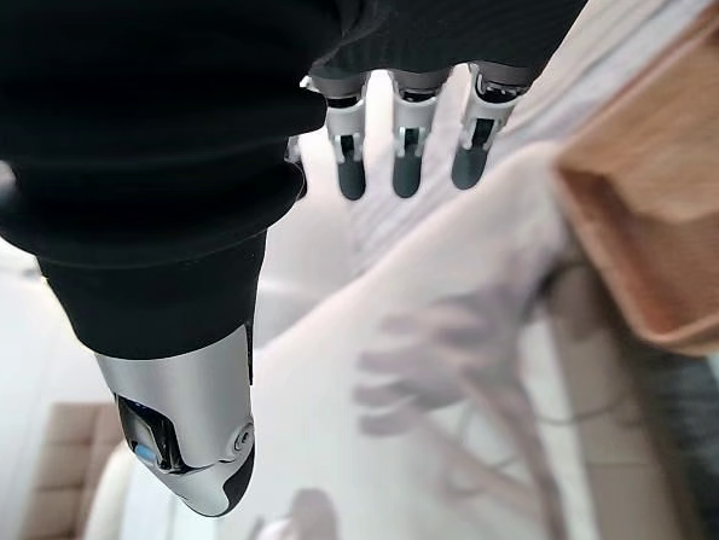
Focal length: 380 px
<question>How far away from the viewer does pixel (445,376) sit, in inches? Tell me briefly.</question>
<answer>From the viewpoint of this photo, pixel (445,376) is 16.9 in away.</answer>
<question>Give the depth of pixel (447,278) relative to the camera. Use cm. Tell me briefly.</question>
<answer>Pixel (447,278) lies at roughly 48.3 cm from the camera.</answer>
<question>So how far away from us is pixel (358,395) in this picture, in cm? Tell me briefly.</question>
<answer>The distance between the lens and pixel (358,395) is 46.8 cm.</answer>
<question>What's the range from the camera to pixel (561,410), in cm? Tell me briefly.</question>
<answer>The estimated depth of pixel (561,410) from the camera is 41.1 cm.</answer>
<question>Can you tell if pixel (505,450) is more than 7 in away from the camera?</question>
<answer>Yes.</answer>
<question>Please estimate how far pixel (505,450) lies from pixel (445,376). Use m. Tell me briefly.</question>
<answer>The segment joining pixel (505,450) and pixel (445,376) has a length of 0.095 m.</answer>
